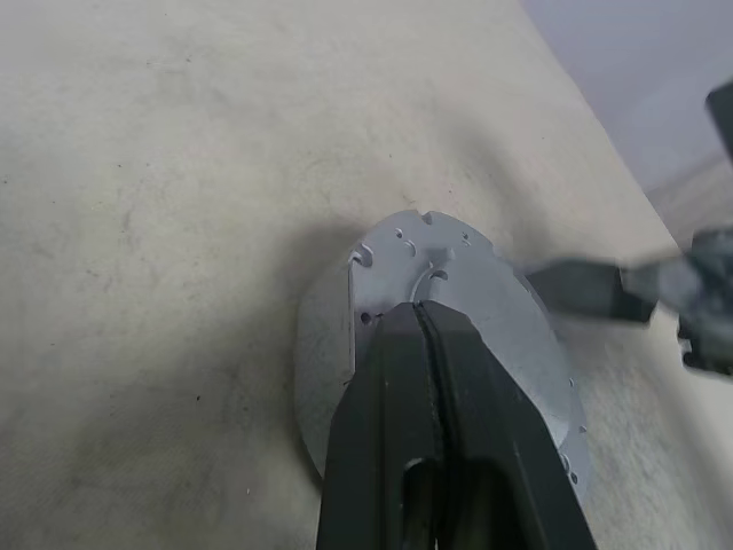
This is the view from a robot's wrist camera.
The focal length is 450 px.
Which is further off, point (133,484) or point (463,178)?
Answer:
Point (463,178)
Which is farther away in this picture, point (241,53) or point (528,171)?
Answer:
Point (528,171)
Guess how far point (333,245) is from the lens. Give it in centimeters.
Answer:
15.7 cm
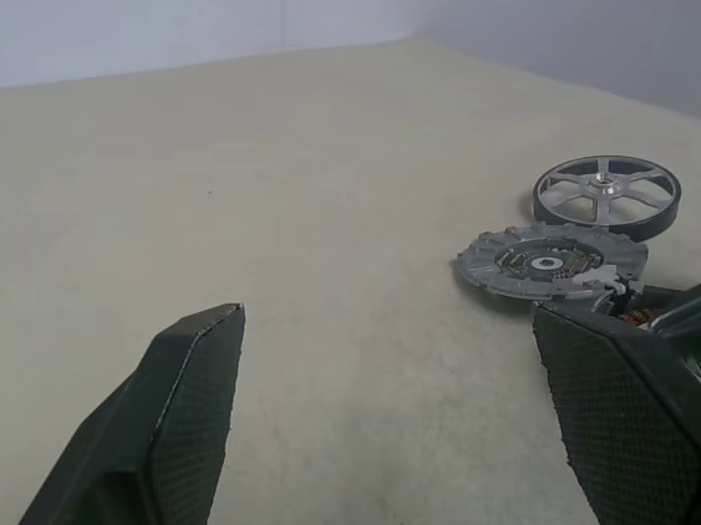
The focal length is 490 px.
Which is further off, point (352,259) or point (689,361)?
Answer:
Point (352,259)
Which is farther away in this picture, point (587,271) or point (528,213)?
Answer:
Point (528,213)
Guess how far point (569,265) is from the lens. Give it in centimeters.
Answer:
22.8 cm
